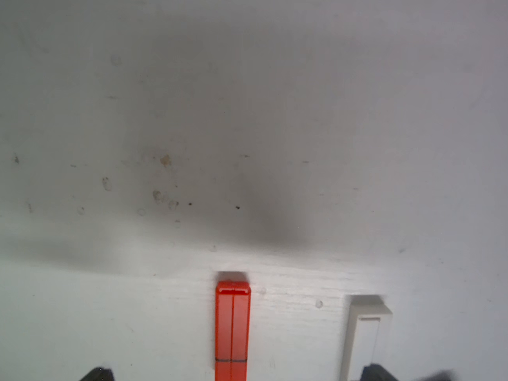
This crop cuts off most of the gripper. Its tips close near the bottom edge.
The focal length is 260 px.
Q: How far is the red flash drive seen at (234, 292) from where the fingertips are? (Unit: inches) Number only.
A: 1.4
